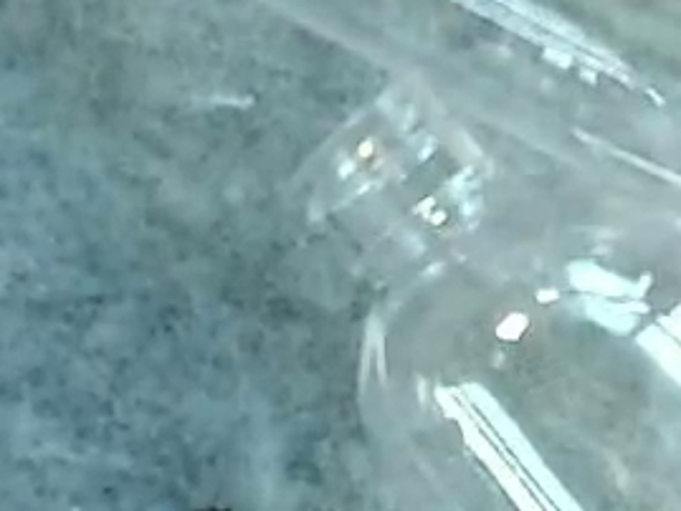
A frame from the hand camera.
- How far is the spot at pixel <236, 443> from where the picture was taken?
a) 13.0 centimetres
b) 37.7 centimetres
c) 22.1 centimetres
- a)
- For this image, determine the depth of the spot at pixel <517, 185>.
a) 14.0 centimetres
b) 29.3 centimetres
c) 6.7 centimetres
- a)
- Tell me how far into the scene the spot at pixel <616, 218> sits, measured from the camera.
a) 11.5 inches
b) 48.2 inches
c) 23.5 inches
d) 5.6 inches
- d)
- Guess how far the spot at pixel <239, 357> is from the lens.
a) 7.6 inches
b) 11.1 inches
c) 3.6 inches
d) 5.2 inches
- d)
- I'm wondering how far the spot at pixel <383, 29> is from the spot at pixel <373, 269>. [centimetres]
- 2.9 centimetres
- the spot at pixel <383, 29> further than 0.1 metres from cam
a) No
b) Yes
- b)
